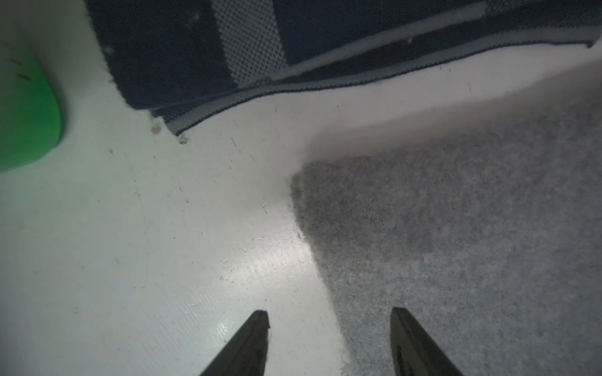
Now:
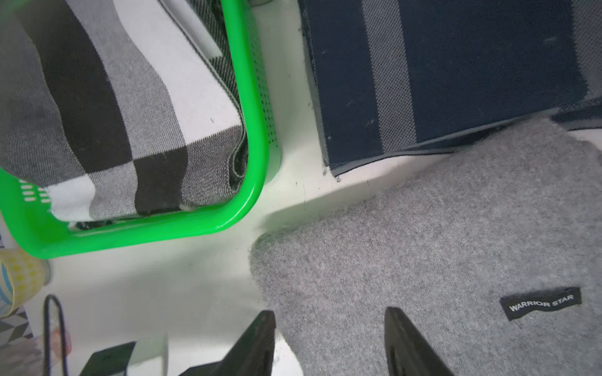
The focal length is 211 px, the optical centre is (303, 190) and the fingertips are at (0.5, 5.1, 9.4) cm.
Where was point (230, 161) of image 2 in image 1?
out of view
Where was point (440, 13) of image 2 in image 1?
out of view
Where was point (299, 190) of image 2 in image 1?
[119, 162]
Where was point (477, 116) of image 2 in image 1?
[377, 10]
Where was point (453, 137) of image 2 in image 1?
[351, 55]
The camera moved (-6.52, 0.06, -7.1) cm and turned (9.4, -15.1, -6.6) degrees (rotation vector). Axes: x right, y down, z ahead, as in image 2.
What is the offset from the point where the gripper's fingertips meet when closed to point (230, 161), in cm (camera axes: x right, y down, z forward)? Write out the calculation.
In image 1: out of view, so can't triangulate
Estimated depth ≈ 17.5 cm
Right of the camera = (x − centre x) × depth ÷ focal length = (230 − 303) × 17.5 ÷ 211 = -6.1 cm
Down from the camera = (y − centre y) × depth ÷ focal length = (161 − 190) × 17.5 ÷ 211 = -2.4 cm
Offset = (right, down, depth) − fingertips = (-6.1, -2.4, 17.5) − (0.5, 5.1, 9.4) = (-6.6, -7.5, 8.1) cm
Between the fingers? no
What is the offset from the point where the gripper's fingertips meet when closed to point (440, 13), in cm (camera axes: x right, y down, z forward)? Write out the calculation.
In image 1: out of view, so can't triangulate
Estimated depth ≈ 16.7 cm
Right of the camera ≈ 10.8 cm
Down from the camera ≈ -13.2 cm
Offset = (right, down, depth) − fingertips = (10.8, -13.2, 16.7) − (0.5, 5.1, 9.4) = (10.3, -18.3, 7.3) cm
Between the fingers? no
